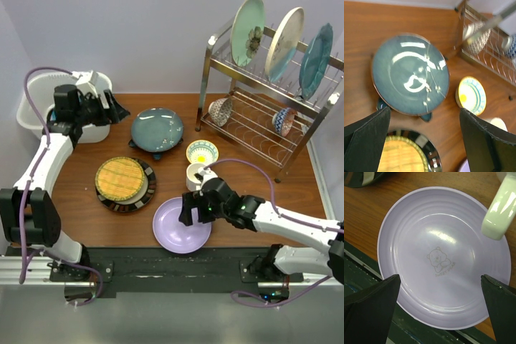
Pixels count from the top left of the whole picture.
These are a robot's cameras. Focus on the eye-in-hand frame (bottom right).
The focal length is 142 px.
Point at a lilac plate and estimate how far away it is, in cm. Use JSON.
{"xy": [441, 258], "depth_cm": 21.0}
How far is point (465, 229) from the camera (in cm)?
18.8
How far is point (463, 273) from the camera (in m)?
0.20
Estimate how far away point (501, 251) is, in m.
0.16
